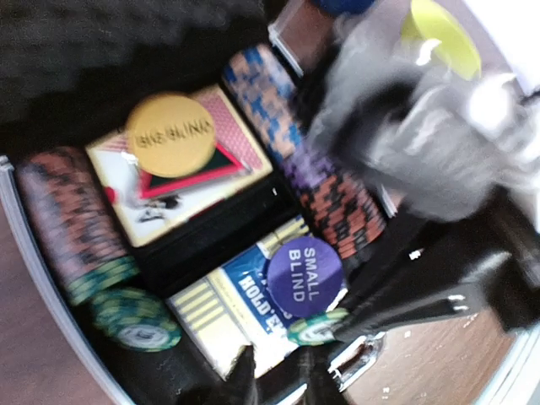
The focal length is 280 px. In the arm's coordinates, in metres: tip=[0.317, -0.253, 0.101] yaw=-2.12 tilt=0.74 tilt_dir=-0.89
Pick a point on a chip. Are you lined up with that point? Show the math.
Chip: at (312, 331)
Going straight down, the gripper lands at: (250, 333)
Offset right in the picture ≈ 0.027 m
Offset up in the picture ≈ 0.004 m
Picture right, in the arm's axes = (cos(yaw), sin(yaw)) = (cos(-2.12), sin(-2.12)) = (-0.522, -0.853)
Picture up, in the arm's axes = (-sin(yaw), cos(yaw)) = (0.853, -0.522)
Move = offset right * picture right + offset up * picture up = 0.027 * (-0.522, -0.853) + 0.004 * (0.853, -0.522) = (-0.011, -0.025) m
New position = tip + move = (0.317, -0.253) + (-0.011, -0.025) = (0.306, -0.278) m
Distance to move = sqrt((-0.011)^2 + (-0.025)^2) = 0.027 m
Lined up (within 0.02 m)? 0.027 >= 0.02, so no
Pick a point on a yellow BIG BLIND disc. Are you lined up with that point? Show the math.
Yellow BIG BLIND disc: at (171, 130)
Going straight down, the gripper lands at: (250, 333)
Offset right in the picture ≈ -0.050 m
Offset up in the picture ≈ 0.104 m
Picture right, in the arm's axes = (cos(yaw), sin(yaw)) = (cos(-2.12), sin(-2.12)) = (-0.522, -0.853)
Picture up, in the arm's axes = (-sin(yaw), cos(yaw)) = (0.853, -0.522)
Move = offset right * picture right + offset up * picture up = -0.050 * (-0.522, -0.853) + 0.104 * (0.853, -0.522) = (0.115, -0.012) m
New position = tip + move = (0.317, -0.253) + (0.115, -0.012) = (0.432, -0.265) m
Distance to move = sqrt(0.115^2 + (-0.012)^2) = 0.116 m
Lined up (within 0.02 m)? 0.116 >= 0.02, so no
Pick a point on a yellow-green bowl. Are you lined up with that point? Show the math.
Yellow-green bowl: at (428, 21)
Going straight down, the gripper lands at: (250, 333)
Offset right in the picture ≈ 0.203 m
Offset up in the picture ≈ 0.322 m
Picture right, in the arm's axes = (cos(yaw), sin(yaw)) = (cos(-2.12), sin(-2.12)) = (-0.522, -0.853)
Picture up, in the arm's axes = (-sin(yaw), cos(yaw)) = (0.853, -0.522)
Move = offset right * picture right + offset up * picture up = 0.203 * (-0.522, -0.853) + 0.322 * (0.853, -0.522) = (0.169, -0.341) m
New position = tip + move = (0.317, -0.253) + (0.169, -0.341) = (0.486, -0.594) m
Distance to move = sqrt(0.169^2 + (-0.341)^2) = 0.381 m
Lined up (within 0.02 m)? 0.381 >= 0.02, so no
